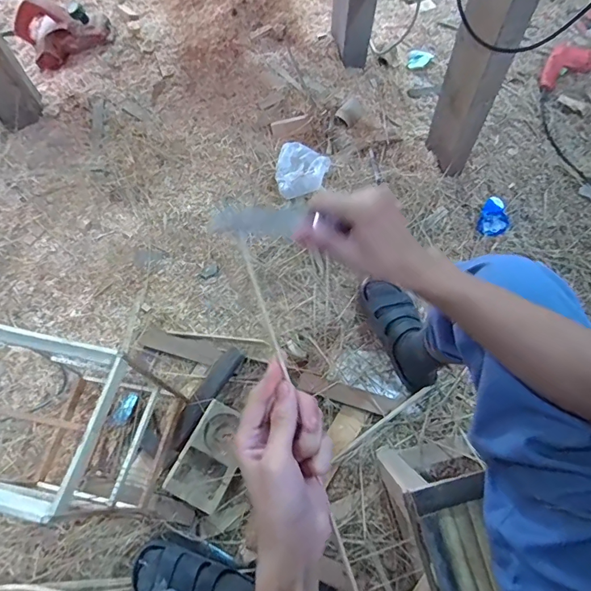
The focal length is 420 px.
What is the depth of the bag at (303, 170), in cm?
109.9
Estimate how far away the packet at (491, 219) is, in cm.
106.3
